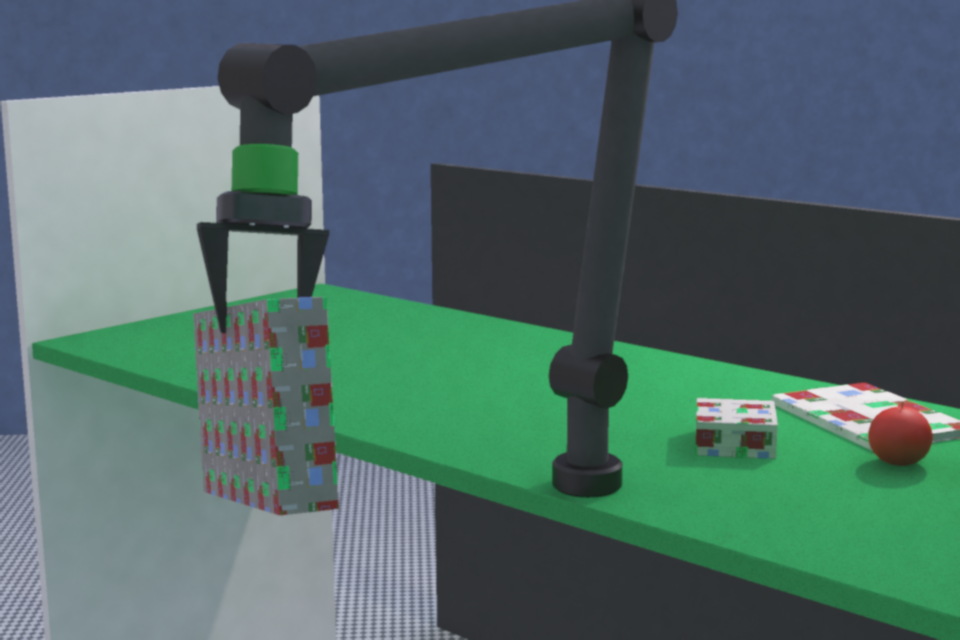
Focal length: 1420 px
How far away from the viewer does the book located at (x=857, y=410) sit?
=> 2.04 meters
How far into the scene is the point at (x=574, y=445), counting from the camera?
=> 1.75 meters
How far is the box located at (x=268, y=405) located from the book located at (x=857, y=410)?
=> 1.08 meters
